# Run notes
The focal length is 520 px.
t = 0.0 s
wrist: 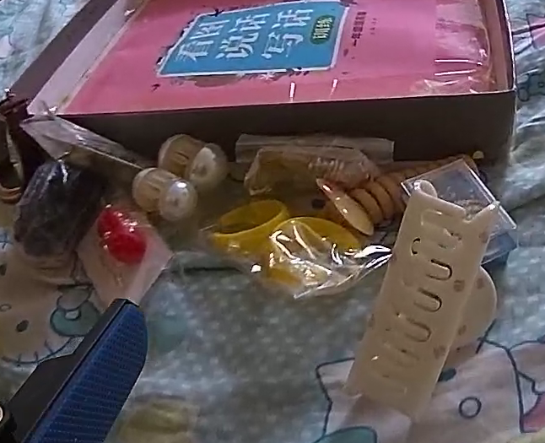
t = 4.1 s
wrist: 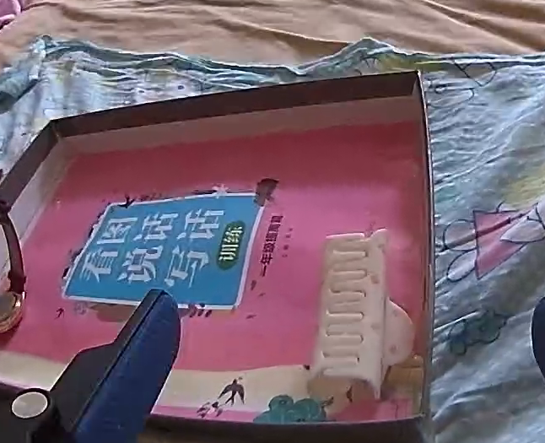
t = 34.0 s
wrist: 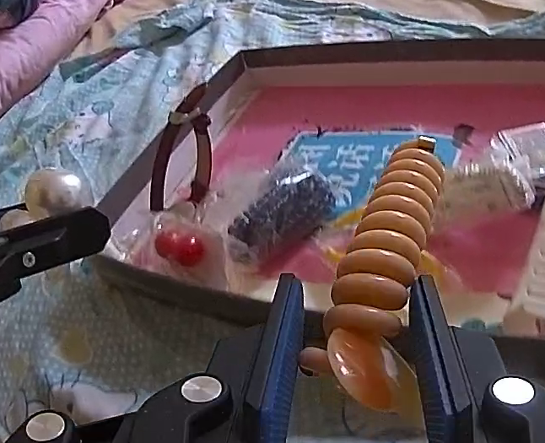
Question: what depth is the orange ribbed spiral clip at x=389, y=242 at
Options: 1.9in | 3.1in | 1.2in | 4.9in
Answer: 4.9in

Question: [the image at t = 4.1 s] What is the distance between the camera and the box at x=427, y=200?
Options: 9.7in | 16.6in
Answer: 9.7in

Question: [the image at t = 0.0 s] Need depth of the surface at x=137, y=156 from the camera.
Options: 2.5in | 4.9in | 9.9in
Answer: 9.9in

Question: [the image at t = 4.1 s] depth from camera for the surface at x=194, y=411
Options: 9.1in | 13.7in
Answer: 9.1in

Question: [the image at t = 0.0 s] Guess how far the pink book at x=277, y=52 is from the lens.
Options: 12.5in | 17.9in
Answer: 12.5in

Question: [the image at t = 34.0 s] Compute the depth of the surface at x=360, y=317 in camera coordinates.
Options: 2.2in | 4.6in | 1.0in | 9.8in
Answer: 4.6in

